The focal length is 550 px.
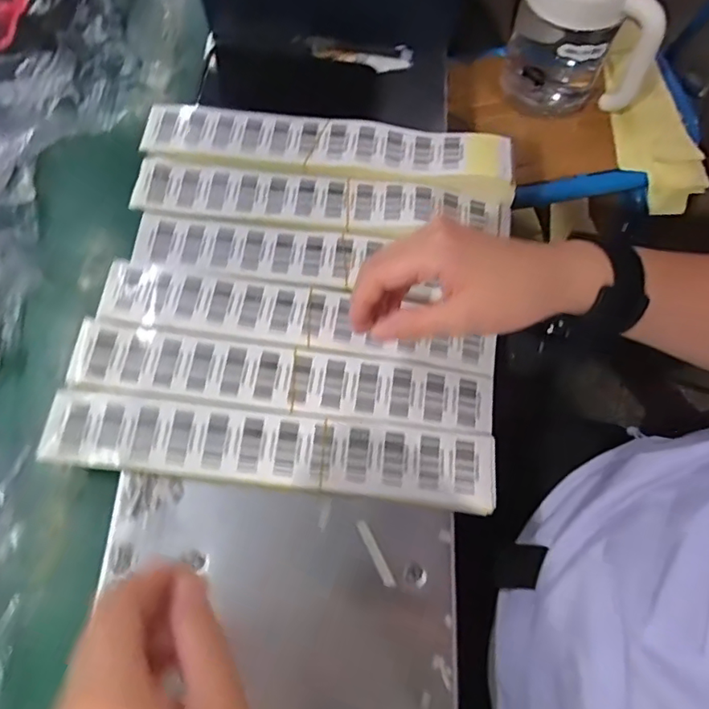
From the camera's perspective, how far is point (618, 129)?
0.568 m

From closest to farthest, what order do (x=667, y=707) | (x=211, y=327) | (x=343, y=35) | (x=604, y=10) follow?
(x=667, y=707)
(x=211, y=327)
(x=604, y=10)
(x=343, y=35)

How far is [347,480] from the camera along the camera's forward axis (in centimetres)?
38.1

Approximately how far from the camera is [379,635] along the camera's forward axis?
0.363 meters

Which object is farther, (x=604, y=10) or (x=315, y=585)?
(x=604, y=10)

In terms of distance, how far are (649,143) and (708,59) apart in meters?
1.041

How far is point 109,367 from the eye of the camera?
1.354 feet

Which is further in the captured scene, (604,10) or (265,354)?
(604,10)

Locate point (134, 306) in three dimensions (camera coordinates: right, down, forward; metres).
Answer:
(-0.176, -0.038, 0.439)

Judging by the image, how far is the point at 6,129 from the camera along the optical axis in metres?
0.459

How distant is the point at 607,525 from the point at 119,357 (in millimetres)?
371

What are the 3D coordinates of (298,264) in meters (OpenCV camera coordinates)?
(-0.047, -0.075, 0.457)

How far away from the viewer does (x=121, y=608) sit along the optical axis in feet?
0.725

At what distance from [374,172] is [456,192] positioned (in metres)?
0.074

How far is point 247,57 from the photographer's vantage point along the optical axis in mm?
564

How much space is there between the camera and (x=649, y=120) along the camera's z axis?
56.5cm

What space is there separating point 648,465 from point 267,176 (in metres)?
0.379

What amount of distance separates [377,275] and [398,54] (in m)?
0.327

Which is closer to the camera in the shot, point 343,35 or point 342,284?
point 342,284

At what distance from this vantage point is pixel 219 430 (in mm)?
392

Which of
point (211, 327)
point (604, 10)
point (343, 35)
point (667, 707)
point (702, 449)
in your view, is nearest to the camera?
point (667, 707)

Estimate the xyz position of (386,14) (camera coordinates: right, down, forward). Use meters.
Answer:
(0.030, -0.321, 0.516)

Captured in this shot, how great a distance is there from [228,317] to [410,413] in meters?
0.162
